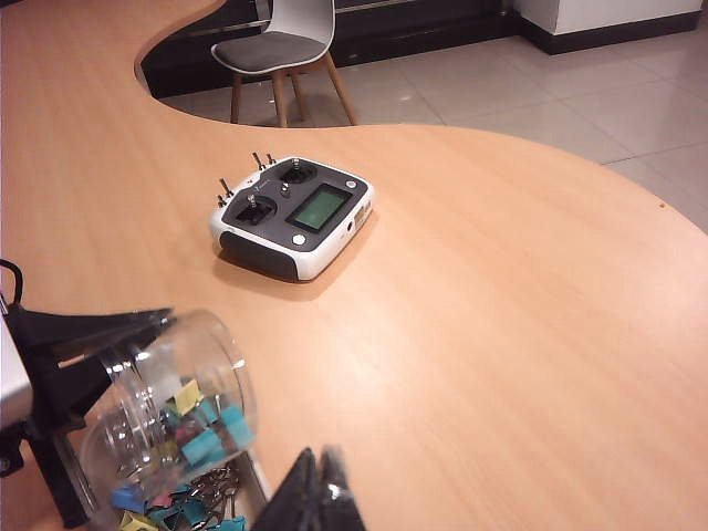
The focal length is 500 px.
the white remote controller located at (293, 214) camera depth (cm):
58.1
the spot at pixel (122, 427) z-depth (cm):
27.9
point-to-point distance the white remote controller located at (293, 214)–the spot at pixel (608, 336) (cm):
35.2
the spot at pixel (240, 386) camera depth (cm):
30.3
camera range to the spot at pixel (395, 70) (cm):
320.2
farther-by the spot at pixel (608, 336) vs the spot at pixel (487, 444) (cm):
7.1
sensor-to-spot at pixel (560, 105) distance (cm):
264.1
